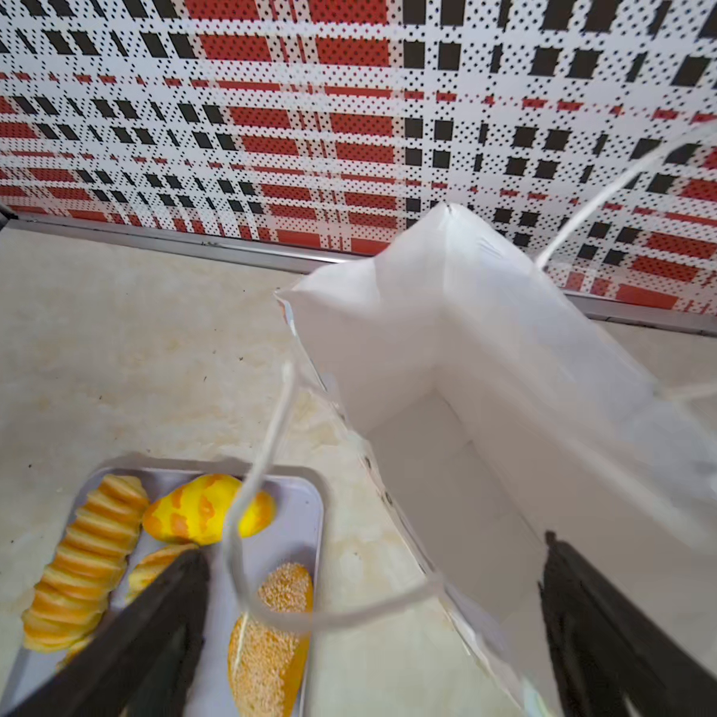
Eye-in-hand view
1. Along the viewing direction, how far away is the small curved bread @ (85, 569)?
A: 55 cm
B: 37 cm
C: 25 cm
B
2. What's the sideways correction so the jaws line up with the small curved bread @ (85, 569)?
A: left by 26 cm
B: right by 26 cm
A
